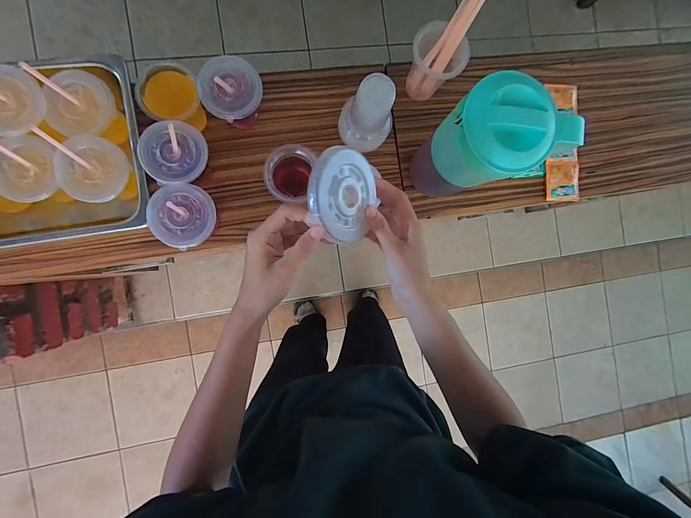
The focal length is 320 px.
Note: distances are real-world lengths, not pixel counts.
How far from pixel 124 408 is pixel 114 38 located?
1.277m

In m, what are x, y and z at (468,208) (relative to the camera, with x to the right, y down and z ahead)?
(0.237, -0.096, 0.622)

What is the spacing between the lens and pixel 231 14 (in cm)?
113.3

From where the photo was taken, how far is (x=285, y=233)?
32.8 cm

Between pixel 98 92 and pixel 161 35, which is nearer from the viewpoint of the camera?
pixel 98 92

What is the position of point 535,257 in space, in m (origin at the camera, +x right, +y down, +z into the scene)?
(0.758, -0.006, 1.289)

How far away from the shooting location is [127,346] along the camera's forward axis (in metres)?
1.157

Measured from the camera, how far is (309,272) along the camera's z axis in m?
1.159

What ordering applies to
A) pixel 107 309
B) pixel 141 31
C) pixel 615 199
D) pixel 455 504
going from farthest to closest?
pixel 615 199
pixel 141 31
pixel 107 309
pixel 455 504

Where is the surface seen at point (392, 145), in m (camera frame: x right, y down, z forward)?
(0.089, -0.213, 0.607)

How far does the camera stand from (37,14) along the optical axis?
1060mm

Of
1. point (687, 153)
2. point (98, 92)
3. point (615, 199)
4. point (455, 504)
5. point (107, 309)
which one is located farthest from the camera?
point (615, 199)

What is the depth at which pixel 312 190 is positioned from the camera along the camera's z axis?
28.1cm

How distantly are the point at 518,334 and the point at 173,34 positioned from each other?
174.5 cm

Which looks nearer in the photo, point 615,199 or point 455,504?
point 455,504

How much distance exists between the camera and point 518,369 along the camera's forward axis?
4.574ft

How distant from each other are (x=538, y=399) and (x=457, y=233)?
82.2 centimetres

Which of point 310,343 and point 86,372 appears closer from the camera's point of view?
point 310,343

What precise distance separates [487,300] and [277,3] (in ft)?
4.595

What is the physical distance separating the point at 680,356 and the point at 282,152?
1.971 metres

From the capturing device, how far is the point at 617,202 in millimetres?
1280

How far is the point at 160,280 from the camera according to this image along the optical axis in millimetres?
1080

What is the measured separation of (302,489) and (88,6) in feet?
5.115
